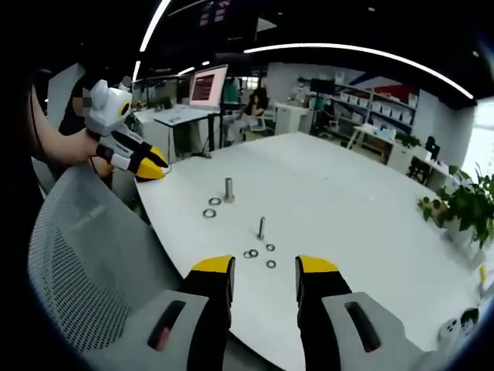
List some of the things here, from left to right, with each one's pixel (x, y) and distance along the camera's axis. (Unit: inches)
1. computer monitor: [207, 85], 29.2 in
2. metal washer: [208, 213], 15.7 in
3. metal washer: [214, 201], 17.5 in
4. metal bolt: [228, 197], 17.3 in
5. metal bolt: [260, 236], 13.5 in
6. white desk: [268, 202], 18.0 in
7. white desk: [289, 118], 135.0 in
8. white storage bin: [340, 76], 159.4 in
9. white storage bin: [344, 97], 166.2 in
10. white storage bin: [356, 117], 164.4 in
11. white storage bin: [363, 102], 152.0 in
12. white storage bin: [377, 107], 140.6 in

